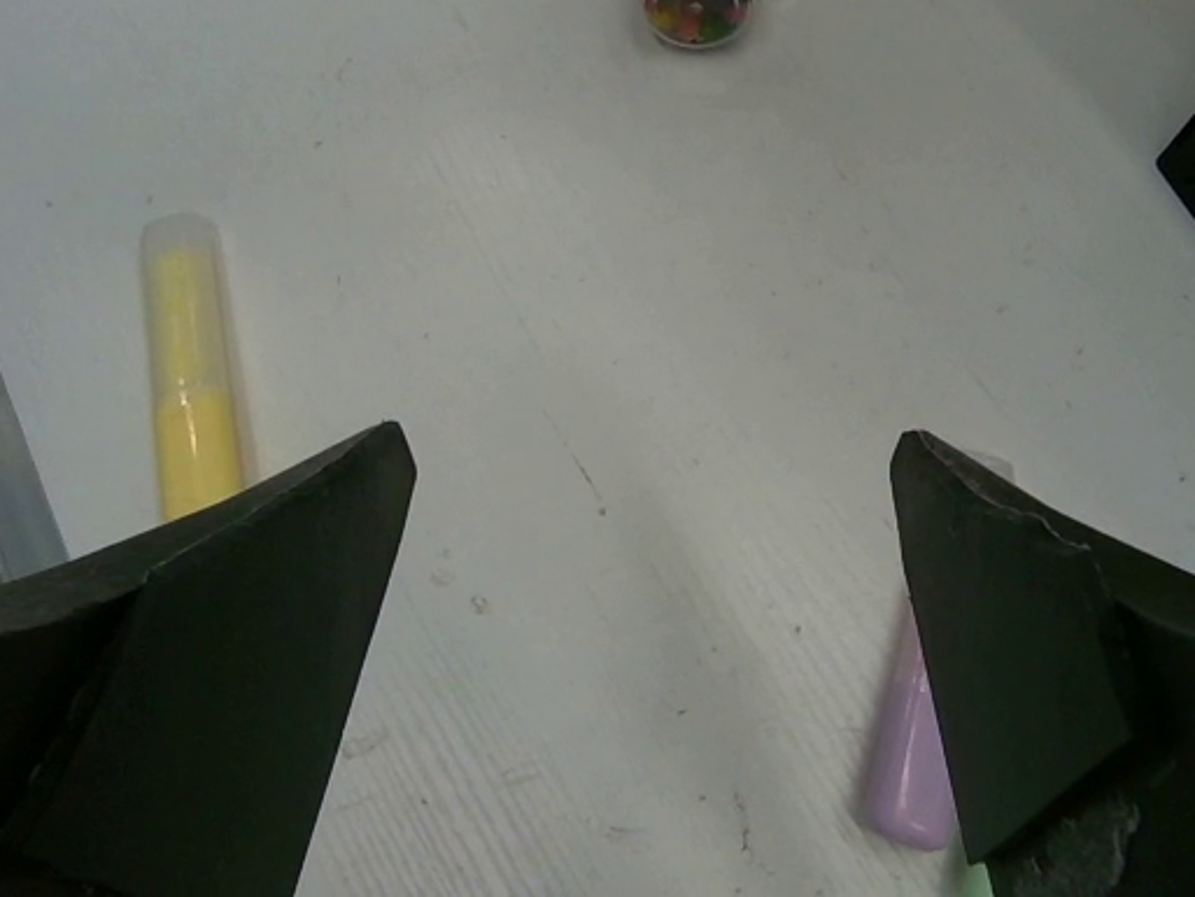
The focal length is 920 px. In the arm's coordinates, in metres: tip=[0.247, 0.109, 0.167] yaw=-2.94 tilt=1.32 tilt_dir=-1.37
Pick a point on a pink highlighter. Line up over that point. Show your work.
Pink highlighter: at (907, 793)
Where the gripper would land: (656, 604)
Gap right in the picture ≈ 0.072 m
Gap up in the picture ≈ -0.053 m
Picture right, in the arm's axes = (cos(yaw), sin(yaw)) = (cos(-2.94), sin(-2.94)) = (-0.980, -0.200)
Picture up, in the arm's axes = (-sin(yaw), cos(yaw)) = (0.200, -0.980)
Move = gap right × picture right + gap up × picture up = 0.072 × (-0.980, -0.200) + (-0.053) × (0.200, -0.980) = (-0.081, 0.038) m
Goal = tip + move = (0.247, 0.109) + (-0.081, 0.038) = (0.166, 0.147) m
Length of the move = √((-0.081)² + 0.038²) = 0.089 m
Already lined up (within 0.02 m)? 0.089 ≥ 0.02, so no
